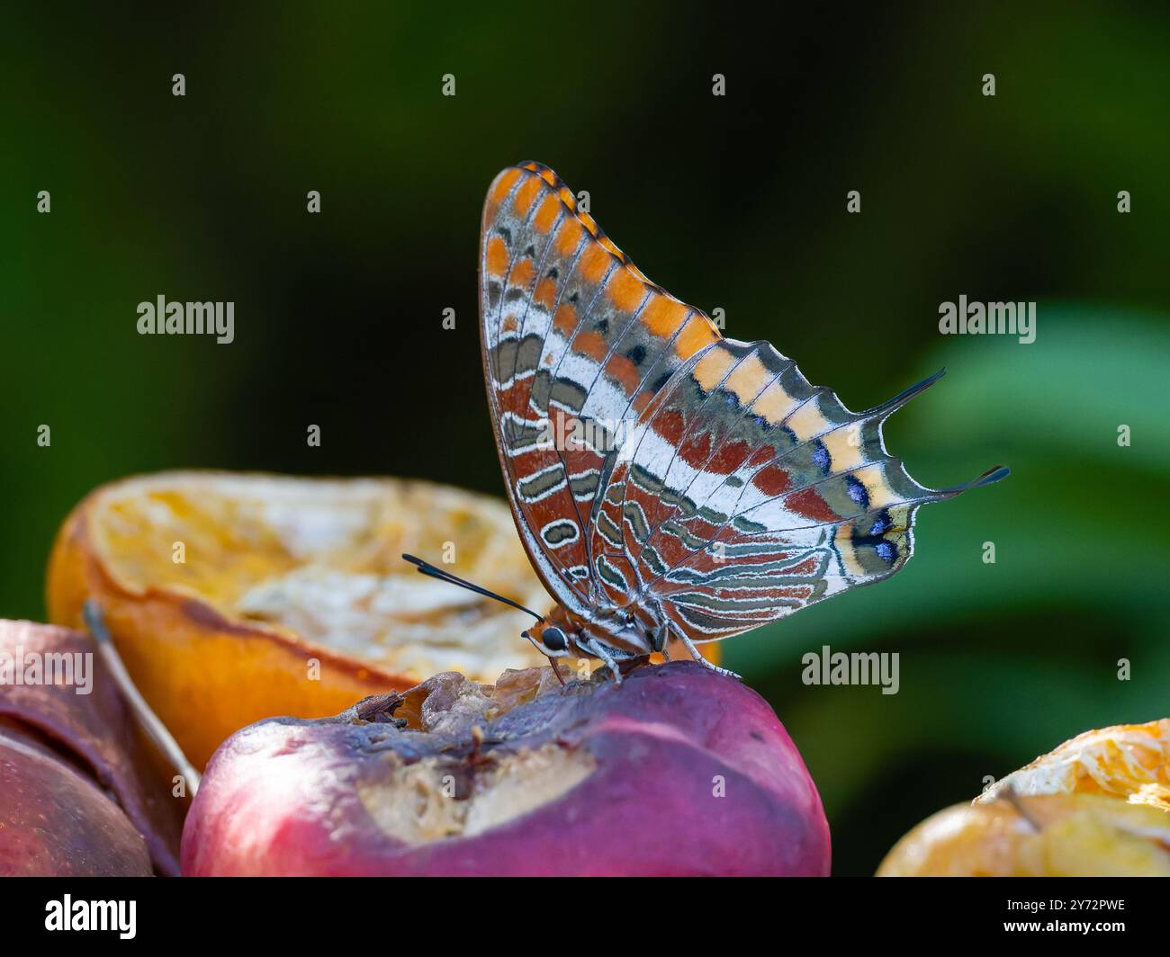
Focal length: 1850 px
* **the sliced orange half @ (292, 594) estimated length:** 77 millimeters
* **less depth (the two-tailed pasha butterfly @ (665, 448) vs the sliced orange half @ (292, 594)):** the two-tailed pasha butterfly
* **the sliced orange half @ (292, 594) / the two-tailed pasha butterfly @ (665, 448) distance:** 68 millimeters
